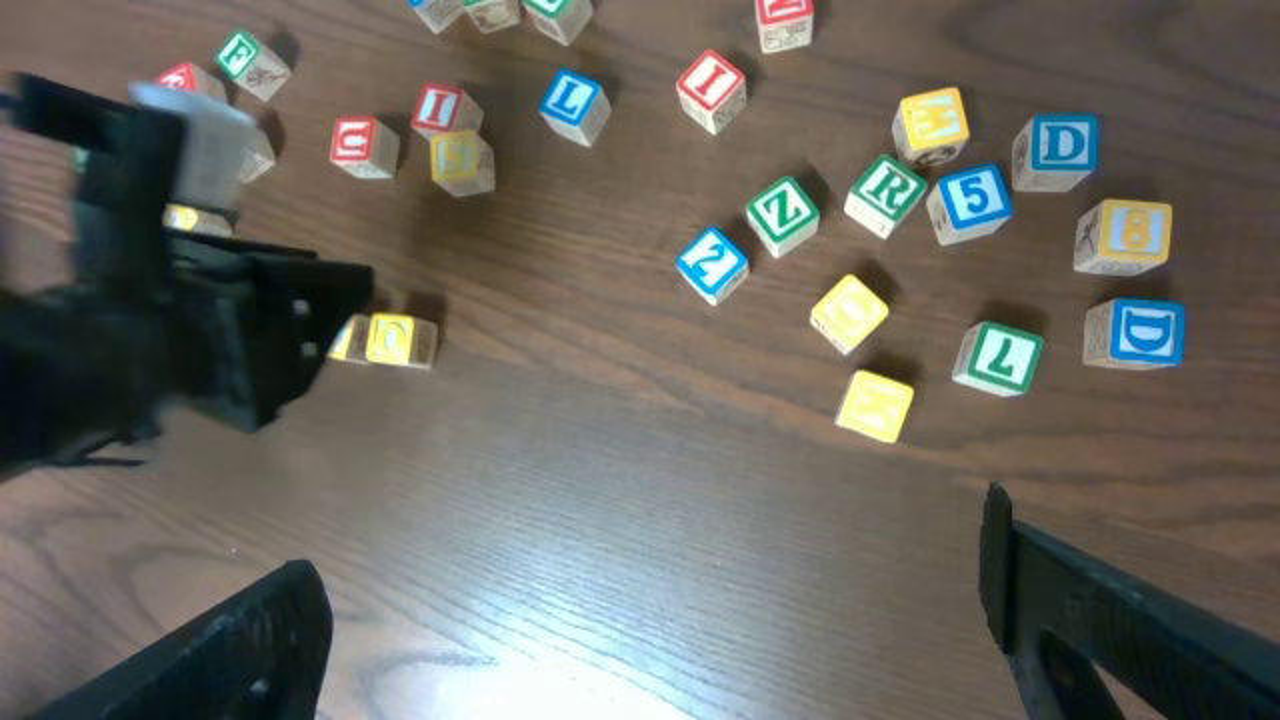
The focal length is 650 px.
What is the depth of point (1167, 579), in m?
0.33
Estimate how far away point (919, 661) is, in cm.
34.5
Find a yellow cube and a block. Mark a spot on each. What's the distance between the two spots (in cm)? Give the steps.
Yellow cube: pixel (877, 399), depth ≈ 33.6 cm
Block: pixel (1127, 227), depth ≈ 32.0 cm
Gap across the image ≈ 14.8 cm
Depth gap = 33.6 − 32.0 = 1.6 cm
Total distance = √(gap across the image² + depth gap²) = √(14.8² + 1.6²) = 14.9 cm
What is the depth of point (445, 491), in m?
0.41
